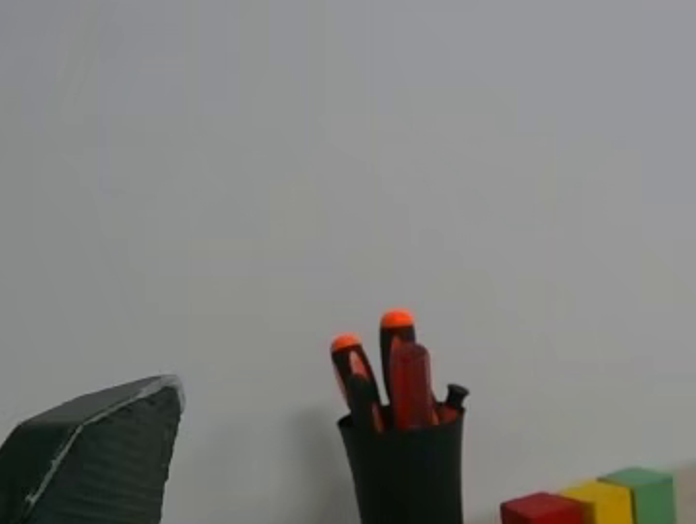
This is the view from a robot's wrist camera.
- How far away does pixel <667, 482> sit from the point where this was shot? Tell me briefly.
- 53.5 centimeters, roughly.
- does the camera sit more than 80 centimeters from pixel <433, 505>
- no
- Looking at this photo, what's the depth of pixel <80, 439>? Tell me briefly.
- Pixel <80, 439> sits about 7.4 centimeters away.
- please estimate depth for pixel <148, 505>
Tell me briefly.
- Roughly 9.0 centimeters from the viewpoint.
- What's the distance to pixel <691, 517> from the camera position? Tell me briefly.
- Somewhere near 54.6 centimeters.
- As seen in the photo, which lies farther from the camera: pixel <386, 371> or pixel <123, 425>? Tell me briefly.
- Pixel <386, 371> is further away.
